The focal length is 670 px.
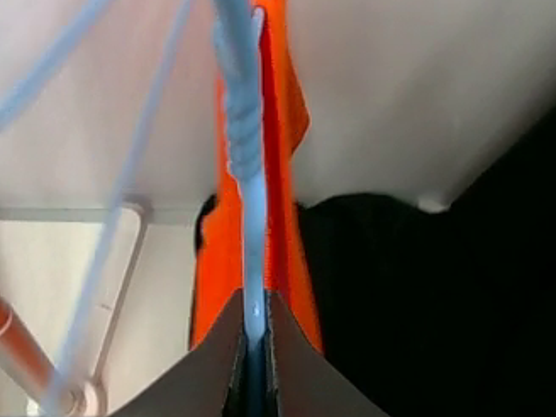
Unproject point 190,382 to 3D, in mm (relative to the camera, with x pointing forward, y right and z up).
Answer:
(93, -12, -24)

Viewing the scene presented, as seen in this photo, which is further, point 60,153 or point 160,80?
point 60,153

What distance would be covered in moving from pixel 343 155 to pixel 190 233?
159 mm

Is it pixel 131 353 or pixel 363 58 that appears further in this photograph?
pixel 131 353

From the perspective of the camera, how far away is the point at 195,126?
519 millimetres

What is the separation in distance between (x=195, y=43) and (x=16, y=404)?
1.040ft

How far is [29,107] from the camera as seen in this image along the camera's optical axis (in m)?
0.491

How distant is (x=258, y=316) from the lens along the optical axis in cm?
12.5

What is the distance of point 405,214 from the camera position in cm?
59.1

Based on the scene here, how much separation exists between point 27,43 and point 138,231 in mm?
208

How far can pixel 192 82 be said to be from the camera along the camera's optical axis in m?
0.473

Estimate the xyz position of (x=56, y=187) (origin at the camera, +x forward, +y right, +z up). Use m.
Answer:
(0.588, -0.198, 0.019)

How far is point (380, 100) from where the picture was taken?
49.9cm

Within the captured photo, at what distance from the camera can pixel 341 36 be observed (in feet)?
1.442

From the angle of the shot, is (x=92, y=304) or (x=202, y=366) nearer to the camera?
(x=202, y=366)

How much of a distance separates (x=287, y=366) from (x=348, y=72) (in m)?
0.393

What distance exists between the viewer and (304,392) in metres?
0.089

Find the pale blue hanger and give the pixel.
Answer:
(233, 63)
